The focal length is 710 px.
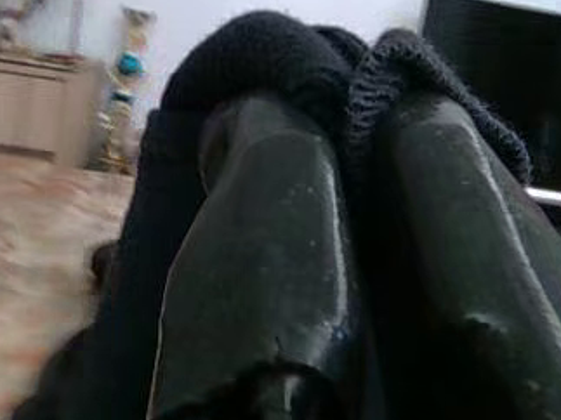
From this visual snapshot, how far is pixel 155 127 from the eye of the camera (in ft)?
0.362

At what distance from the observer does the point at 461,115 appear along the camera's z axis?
0.262 feet

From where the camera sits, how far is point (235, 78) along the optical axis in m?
0.096

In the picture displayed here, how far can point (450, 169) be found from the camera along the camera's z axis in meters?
0.069

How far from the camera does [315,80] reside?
0.085m

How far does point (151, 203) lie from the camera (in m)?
0.108

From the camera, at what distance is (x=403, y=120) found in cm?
7.9

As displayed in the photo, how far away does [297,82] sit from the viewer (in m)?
0.086

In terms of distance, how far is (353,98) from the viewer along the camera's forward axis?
8.3 cm
